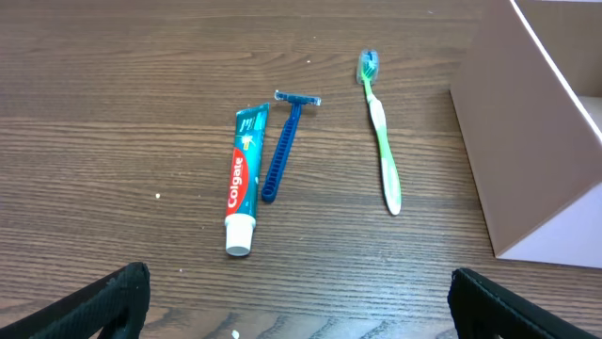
Input: For my lab report, what is the width of the toothpaste tube at (251, 117)? I need it in cm. A rough figure will do.
Output: 2
Input: From this vantage point, how far off is the toothpaste tube at (251, 117)? I need it in cm. A rough figure will do.
Output: 27
Input: Please tell me the depth of the green toothbrush at (369, 56) as seen from the camera. I need it in cm. A rough figure will do.
Output: 31
